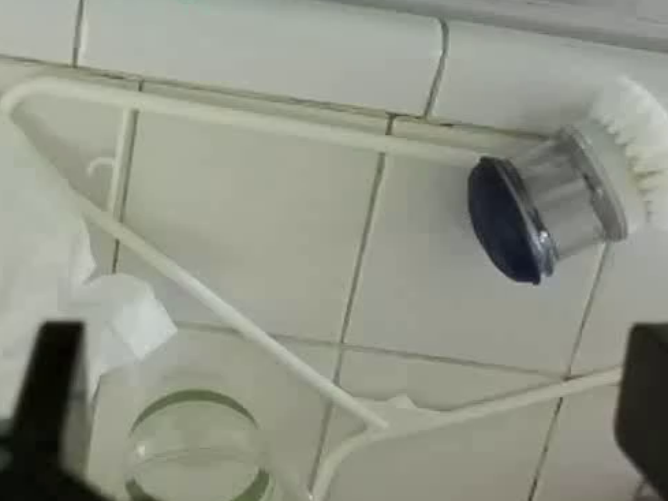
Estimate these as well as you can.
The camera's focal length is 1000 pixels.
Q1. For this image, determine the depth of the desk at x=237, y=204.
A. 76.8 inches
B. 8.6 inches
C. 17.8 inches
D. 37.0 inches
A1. C

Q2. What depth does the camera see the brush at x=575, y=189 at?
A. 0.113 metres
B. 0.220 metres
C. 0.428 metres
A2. C

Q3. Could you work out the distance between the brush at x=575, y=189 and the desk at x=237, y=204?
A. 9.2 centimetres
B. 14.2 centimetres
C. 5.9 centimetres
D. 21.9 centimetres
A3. B

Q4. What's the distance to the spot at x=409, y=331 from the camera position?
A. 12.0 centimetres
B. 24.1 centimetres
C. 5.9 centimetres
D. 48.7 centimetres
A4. D

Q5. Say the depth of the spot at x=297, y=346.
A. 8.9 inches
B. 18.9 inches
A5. B

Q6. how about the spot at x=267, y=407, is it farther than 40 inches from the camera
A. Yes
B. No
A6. B

